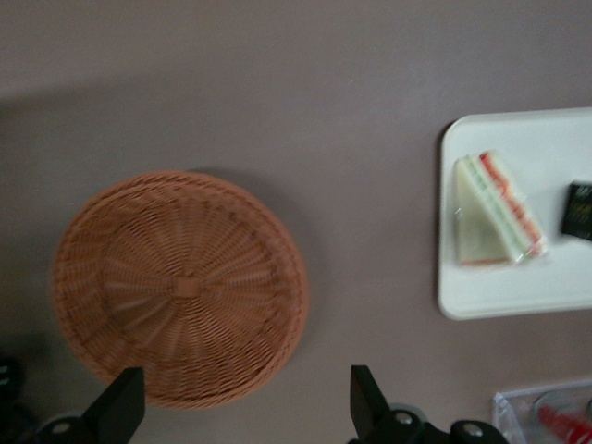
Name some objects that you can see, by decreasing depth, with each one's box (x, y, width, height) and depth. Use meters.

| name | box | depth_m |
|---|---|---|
| white tray | [438, 107, 154, 212] | 0.458 |
| brown wicker basket | [53, 171, 256, 238] | 0.447 |
| wrapped sandwich | [455, 151, 92, 114] | 0.392 |

